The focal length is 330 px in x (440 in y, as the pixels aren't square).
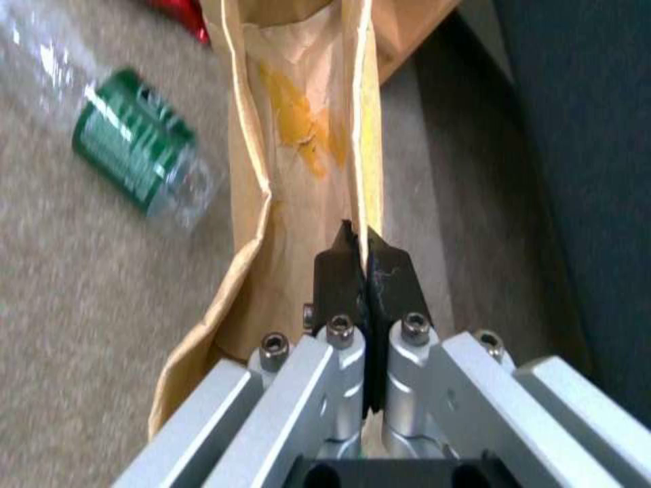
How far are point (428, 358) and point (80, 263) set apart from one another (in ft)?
0.780

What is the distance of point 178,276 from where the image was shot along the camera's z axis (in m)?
0.263

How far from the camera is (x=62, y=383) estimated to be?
0.672ft

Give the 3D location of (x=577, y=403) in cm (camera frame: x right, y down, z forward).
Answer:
(5.2, 2.4, 6.8)

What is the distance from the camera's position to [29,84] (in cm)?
22.6

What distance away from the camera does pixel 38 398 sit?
19.5 centimetres

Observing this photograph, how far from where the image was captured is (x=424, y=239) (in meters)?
0.526

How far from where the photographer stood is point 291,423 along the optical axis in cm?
6.4

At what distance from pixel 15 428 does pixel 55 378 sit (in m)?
0.024

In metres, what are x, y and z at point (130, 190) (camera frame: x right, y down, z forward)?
(-0.127, -0.027, 0.214)

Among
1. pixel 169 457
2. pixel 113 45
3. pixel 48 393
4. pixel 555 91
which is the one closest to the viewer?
pixel 169 457

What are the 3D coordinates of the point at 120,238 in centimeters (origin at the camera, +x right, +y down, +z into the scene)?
(-15.1, -0.4, 24.3)

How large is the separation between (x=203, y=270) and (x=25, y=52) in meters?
0.157

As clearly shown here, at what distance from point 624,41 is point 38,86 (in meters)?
0.466

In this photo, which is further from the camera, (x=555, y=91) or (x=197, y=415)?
(x=555, y=91)

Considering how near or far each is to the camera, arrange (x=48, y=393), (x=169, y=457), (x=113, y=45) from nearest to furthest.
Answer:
(x=169, y=457) < (x=48, y=393) < (x=113, y=45)

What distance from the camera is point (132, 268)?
0.800 ft

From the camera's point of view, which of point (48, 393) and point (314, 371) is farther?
point (48, 393)

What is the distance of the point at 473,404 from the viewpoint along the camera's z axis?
7.0 centimetres

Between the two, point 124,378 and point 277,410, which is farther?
point 124,378

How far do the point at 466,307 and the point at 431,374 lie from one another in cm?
51.5

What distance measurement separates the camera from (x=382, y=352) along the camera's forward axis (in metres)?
0.098

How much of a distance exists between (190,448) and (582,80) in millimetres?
393
